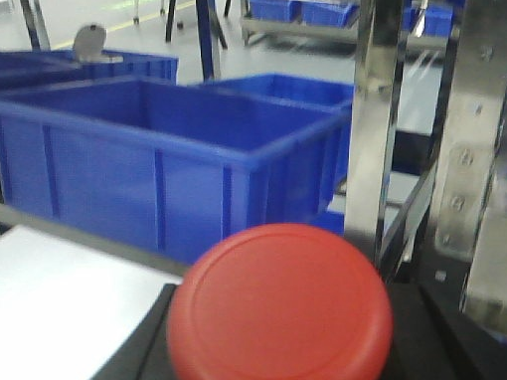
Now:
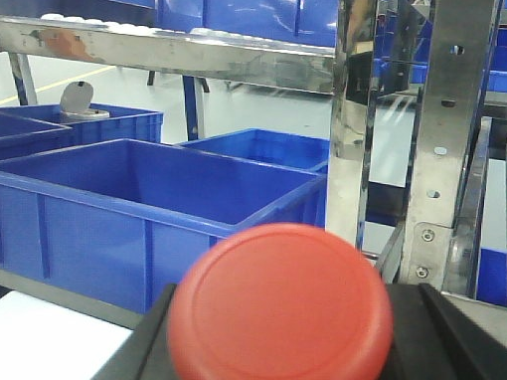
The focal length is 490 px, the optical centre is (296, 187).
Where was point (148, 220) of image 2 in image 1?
[158, 150]
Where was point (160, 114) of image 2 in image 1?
[175, 60]
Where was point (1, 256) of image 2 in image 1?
[9, 191]
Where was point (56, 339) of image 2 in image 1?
[63, 273]
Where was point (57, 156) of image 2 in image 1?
[65, 92]
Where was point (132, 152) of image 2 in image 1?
[145, 90]
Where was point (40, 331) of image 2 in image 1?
[47, 265]
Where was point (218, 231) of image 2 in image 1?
[232, 159]
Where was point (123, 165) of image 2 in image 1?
[136, 106]
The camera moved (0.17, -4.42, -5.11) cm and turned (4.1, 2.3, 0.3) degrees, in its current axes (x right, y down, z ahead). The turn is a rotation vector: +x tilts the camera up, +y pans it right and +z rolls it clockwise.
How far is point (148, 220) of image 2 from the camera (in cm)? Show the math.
Match in image 1: (158, 150)
Lens distortion: small
Without the rotation = (158, 150) rotated by (-4.1, -2.3, -0.3) degrees = (137, 186)
Disparity in y = 186 - 220 = -34 px
Pixels from centre = 186 - 187 = -1 px
Depth = (focal length · move down - pixels from centre · move ahead) / disparity = (490 · (-4.42) - (-1) · (-5.11)) / (-34) = (-2165.8 - 5.11) / (-34) = -2170.91 / (-34) = 63.9 cm
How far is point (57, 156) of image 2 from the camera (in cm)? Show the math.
Match in image 1: (65, 92)
Lens distortion: small
Without the rotation = (65, 92) rotated by (-4.1, -2.3, -0.3) degrees = (43, 128)
Disparity in y = 128 - 156 = -28 px
Pixels from centre = 128 - 187 = -59 px
Depth = (focal length · move down - pixels from centre · move ahead) / disparity = (490 · (-4.42) - (-59) · (-5.11)) / (-28) = (-2165.8 - 301.49) / (-28) = -2467.29 / (-28) = 88.1 cm
